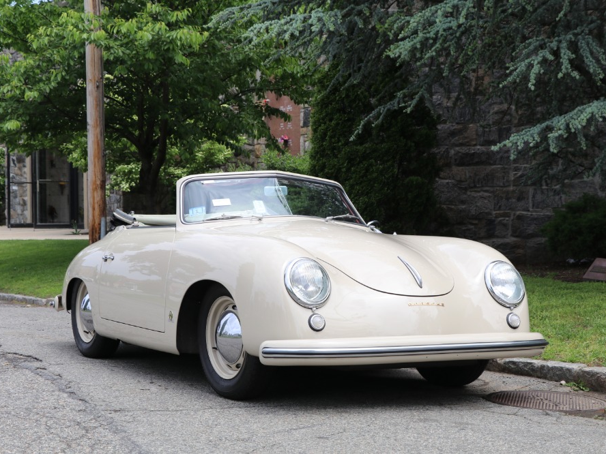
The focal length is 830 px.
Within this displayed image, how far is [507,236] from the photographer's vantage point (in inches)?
560

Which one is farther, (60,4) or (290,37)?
(60,4)

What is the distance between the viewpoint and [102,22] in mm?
12935

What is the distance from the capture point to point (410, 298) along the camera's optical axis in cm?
490

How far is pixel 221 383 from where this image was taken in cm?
520

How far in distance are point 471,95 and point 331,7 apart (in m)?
2.43

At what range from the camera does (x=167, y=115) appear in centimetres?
1502

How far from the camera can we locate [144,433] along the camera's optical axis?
4365 mm

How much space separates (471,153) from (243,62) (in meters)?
4.46

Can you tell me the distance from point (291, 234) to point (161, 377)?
5.04 ft

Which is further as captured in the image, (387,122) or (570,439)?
(387,122)

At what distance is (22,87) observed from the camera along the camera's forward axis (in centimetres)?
1417

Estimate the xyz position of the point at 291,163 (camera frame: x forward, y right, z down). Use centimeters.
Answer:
(2186, -31, -166)

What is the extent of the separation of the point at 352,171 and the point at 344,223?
7144 millimetres

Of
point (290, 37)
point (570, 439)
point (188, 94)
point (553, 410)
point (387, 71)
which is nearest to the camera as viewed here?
point (570, 439)

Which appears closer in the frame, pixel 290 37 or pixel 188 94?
pixel 290 37

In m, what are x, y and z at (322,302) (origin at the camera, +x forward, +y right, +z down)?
(4.74, 0.11, 0.43)

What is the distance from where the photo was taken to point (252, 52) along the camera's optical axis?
1514cm

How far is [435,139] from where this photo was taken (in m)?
13.7

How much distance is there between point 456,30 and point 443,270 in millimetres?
4981

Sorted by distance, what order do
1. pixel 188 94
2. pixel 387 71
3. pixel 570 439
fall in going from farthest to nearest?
pixel 188 94 → pixel 387 71 → pixel 570 439

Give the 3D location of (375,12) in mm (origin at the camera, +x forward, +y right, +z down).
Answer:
(10865, 952, -2810)

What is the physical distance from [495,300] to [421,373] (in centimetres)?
108
